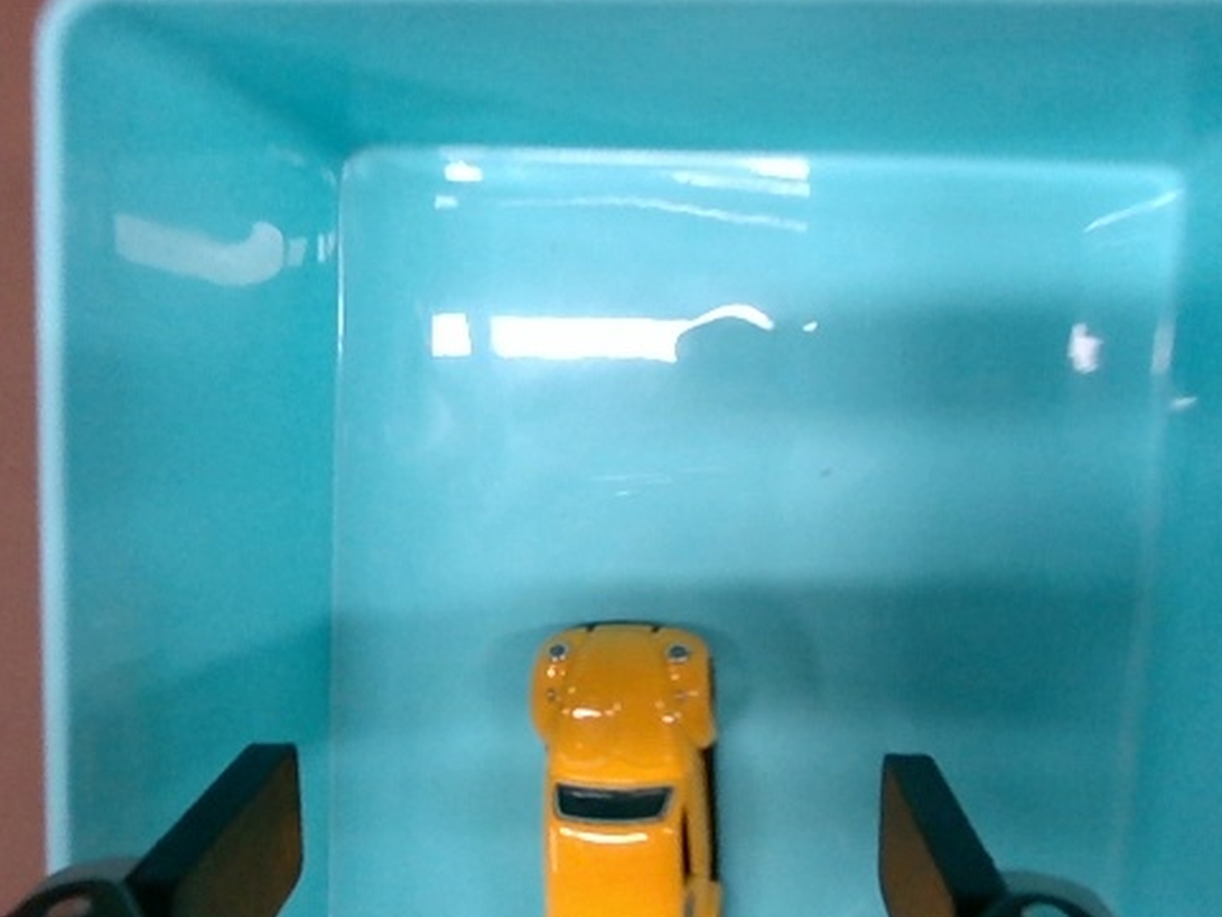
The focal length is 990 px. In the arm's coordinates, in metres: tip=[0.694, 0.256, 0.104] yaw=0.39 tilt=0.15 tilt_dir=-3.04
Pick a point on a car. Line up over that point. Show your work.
Car: pixel (627, 846)
Going straight down, the gripper lands at: (661, 670)
Error right in the image ≈ -0.007 m
Error up in the image ≈ -0.038 m
Image right, in the arm's axes = (cos(yaw), sin(yaw)) = (cos(0.39), sin(0.39)) = (0.925, 0.380)
Image up, in the arm's axes = (-sin(yaw), cos(yaw)) = (-0.380, 0.925)
Move = error right × image right + error up × image up = -0.007 × (0.925, 0.380) + (-0.038) × (-0.380, 0.925) = (0.008, -0.038) m
Goal = tip + move = (0.694, 0.256) + (0.008, -0.038) = (0.702, 0.218) m
Distance to move = √(0.008² + (-0.038)²) = 0.039 m
Lined up already (within 0.02 m)? 0.039 ≥ 0.02, so no
